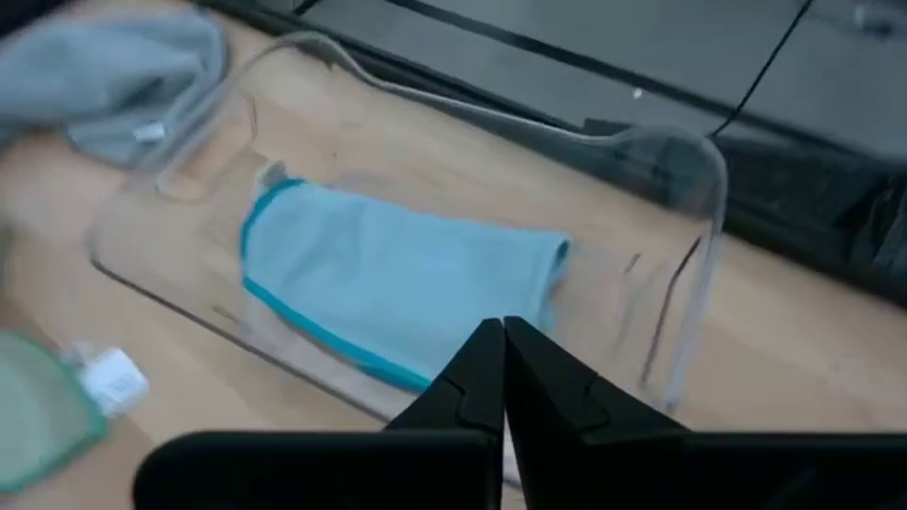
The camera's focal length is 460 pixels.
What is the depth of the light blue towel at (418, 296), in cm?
27.4
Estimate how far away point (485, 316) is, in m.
0.254
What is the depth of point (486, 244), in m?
0.280
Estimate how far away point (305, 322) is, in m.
0.260
